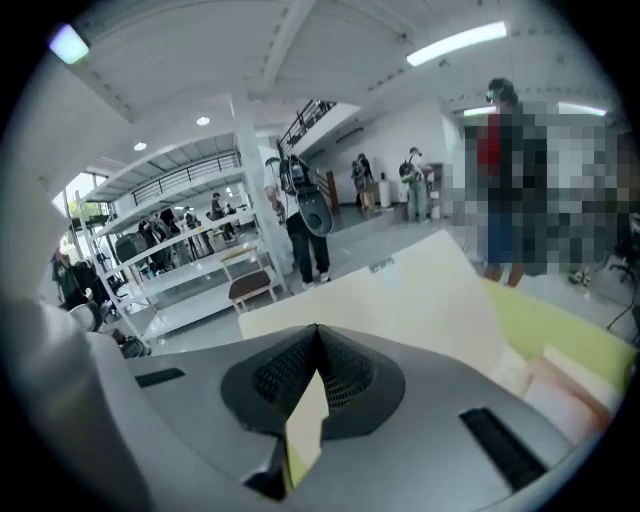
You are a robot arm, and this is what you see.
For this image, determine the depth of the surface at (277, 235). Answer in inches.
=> Looks like 75.9in.
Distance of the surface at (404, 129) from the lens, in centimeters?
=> 275.8cm.
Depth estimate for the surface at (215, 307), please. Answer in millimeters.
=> Close to 1472mm.
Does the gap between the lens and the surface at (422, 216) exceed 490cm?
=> no
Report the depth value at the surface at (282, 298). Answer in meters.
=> Close to 1.648m.
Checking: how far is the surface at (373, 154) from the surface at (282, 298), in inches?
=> They're about 173.1in apart.
